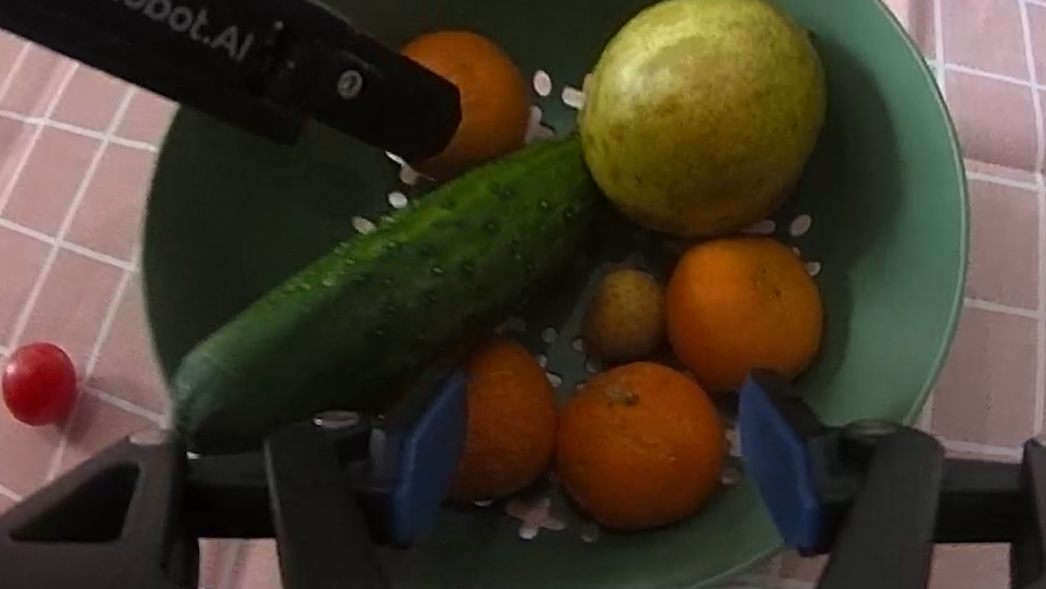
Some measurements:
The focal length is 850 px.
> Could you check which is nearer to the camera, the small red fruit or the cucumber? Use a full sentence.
The nearer to the camera, of the small red fruit and the cucumber, is the cucumber.
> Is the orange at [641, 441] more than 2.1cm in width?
Yes.
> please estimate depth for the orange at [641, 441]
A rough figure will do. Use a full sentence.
The orange at [641, 441] sits 20cm from the camera.
